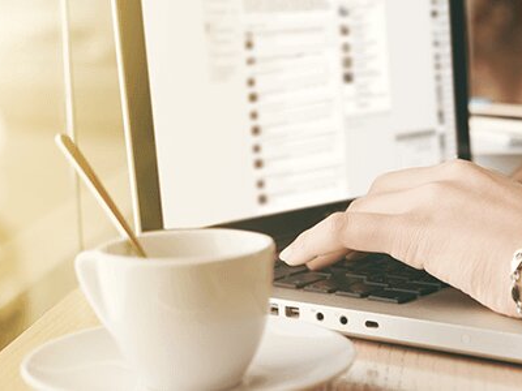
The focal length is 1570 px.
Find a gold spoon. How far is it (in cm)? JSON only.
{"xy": [98, 190], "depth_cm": 78.2}
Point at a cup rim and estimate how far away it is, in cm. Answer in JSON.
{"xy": [191, 260], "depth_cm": 73.6}
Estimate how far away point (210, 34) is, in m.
1.019
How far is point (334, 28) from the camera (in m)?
1.113
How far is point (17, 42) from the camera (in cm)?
101.7
